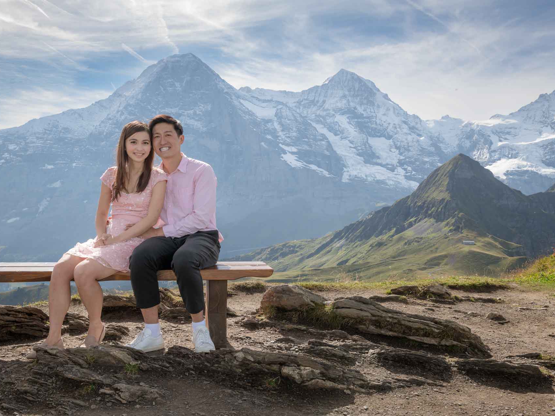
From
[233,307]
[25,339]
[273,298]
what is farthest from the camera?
[233,307]

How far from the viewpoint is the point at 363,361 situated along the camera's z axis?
276 inches

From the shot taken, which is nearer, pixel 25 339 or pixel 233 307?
pixel 25 339

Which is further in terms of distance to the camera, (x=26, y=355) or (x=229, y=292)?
(x=229, y=292)

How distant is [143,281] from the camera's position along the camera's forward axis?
628 centimetres

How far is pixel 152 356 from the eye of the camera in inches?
246

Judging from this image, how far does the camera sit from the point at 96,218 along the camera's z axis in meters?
7.21

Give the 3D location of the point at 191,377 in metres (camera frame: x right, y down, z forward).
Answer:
(-1.12, 2.20, 5.97)

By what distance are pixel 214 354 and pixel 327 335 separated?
8.13 ft

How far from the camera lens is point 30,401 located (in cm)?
527

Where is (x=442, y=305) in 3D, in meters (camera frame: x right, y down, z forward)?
(4.26, 2.51, 11.90)

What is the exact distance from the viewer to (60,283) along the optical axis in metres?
6.27

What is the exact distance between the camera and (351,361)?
691 centimetres

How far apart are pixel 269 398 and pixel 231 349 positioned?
3.38 feet

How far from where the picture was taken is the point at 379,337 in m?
8.11

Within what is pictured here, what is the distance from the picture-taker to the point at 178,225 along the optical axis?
7.11 meters

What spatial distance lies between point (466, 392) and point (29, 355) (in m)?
5.87

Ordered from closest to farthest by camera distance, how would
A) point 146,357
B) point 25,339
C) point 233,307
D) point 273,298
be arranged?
point 146,357 → point 25,339 → point 273,298 → point 233,307

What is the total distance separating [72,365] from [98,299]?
3.32 feet

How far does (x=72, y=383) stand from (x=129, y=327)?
9.39 feet

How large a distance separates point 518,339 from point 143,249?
7401mm

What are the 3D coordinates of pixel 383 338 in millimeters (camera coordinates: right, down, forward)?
(1864, 2291, 8082)
